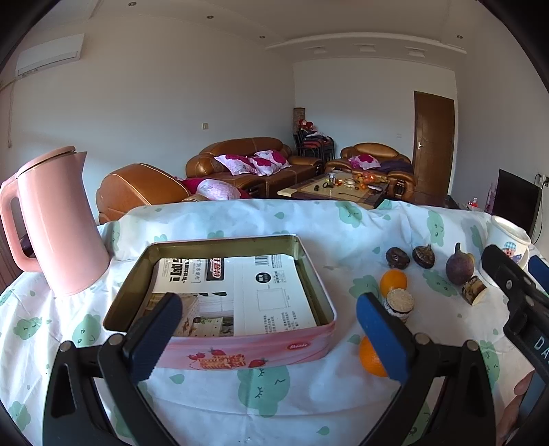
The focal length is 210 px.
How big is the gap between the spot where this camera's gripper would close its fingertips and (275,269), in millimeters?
144

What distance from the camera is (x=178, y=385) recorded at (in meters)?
0.131

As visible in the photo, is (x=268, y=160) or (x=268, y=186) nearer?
(x=268, y=186)

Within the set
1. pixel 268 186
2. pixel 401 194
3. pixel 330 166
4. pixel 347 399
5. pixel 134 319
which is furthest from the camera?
pixel 330 166

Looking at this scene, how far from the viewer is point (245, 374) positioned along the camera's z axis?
0.148 metres

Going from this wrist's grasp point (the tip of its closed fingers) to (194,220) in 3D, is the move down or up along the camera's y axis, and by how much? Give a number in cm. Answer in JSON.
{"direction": "up", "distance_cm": 5.6}

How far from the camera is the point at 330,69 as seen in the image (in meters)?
3.318

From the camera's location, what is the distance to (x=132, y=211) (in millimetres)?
324

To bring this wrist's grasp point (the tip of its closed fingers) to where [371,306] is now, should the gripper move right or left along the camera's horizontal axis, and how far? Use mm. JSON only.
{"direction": "right", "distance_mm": 49}

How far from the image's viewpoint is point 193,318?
201 millimetres

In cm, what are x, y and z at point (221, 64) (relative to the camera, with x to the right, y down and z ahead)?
(-71.5, -257.3, 234.4)

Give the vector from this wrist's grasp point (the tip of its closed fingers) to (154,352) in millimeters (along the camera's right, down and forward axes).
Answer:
(-47, 14, -63)

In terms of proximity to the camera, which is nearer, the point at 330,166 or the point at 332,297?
the point at 332,297

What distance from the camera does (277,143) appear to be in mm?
3466

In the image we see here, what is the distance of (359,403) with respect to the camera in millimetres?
112

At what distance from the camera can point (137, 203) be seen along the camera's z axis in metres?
1.008

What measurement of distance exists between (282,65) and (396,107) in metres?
2.506

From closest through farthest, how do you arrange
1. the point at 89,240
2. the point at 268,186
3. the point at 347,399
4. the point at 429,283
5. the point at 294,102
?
the point at 347,399 < the point at 429,283 < the point at 89,240 < the point at 268,186 < the point at 294,102

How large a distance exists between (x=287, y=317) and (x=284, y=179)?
97.95 inches

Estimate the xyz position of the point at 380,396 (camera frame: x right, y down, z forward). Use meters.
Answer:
(0.090, 0.130, 0.113)

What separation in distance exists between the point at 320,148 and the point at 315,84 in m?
1.632

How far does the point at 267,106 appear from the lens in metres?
3.391

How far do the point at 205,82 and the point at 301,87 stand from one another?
2547mm

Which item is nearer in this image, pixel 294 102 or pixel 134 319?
pixel 134 319

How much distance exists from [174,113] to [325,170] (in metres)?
2.501

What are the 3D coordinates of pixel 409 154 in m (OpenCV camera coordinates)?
(2.794, -1.579, 3.242)

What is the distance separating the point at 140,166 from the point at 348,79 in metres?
4.285
